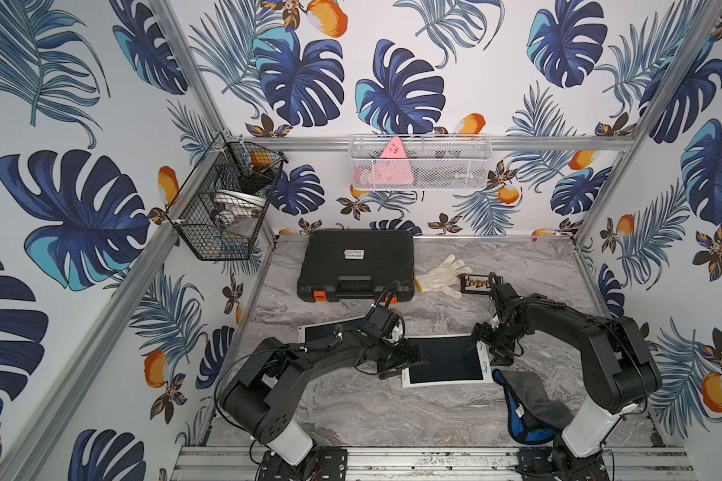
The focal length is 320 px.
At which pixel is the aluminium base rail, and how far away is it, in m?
(635, 469), 0.779 m
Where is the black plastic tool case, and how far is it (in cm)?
(359, 264), 107.2 cm
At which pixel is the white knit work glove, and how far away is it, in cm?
(444, 277), 112.1 cm
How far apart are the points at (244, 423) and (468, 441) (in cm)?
55.1
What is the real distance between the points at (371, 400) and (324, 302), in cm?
36.0
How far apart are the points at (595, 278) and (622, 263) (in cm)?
16.8
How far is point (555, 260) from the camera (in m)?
1.181
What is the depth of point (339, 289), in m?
1.020
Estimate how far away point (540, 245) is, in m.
1.230
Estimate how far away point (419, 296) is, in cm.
107.5
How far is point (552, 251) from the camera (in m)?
1.207
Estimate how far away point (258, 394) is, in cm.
46.8
